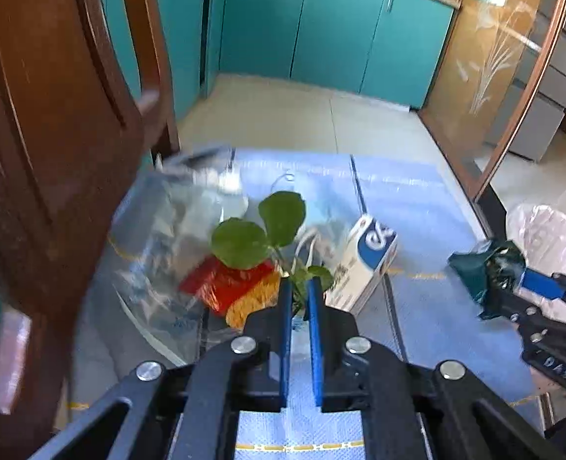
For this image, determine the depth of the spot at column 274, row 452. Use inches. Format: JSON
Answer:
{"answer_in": 6.6}
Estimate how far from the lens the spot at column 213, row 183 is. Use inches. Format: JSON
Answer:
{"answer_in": 10.7}
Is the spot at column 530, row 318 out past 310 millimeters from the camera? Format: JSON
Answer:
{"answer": false}
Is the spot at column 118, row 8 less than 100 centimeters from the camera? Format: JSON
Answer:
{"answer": true}
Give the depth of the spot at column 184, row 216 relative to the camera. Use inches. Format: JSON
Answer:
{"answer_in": 9.0}
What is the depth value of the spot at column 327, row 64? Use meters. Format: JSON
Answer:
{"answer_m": 1.530}
